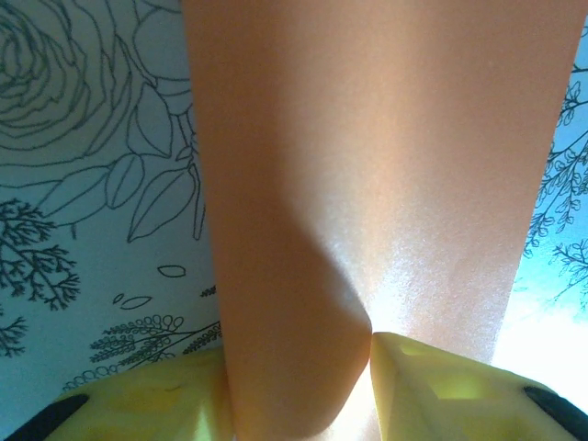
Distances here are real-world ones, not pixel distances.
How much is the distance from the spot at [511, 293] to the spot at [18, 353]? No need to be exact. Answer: 13 centimeters
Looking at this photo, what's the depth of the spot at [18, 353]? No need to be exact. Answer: 7 centimeters
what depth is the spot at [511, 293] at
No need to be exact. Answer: 11 centimeters
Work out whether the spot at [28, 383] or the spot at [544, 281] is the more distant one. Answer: The spot at [544, 281]
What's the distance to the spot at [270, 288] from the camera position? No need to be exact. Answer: 8 centimeters
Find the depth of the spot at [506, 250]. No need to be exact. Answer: 10 centimeters
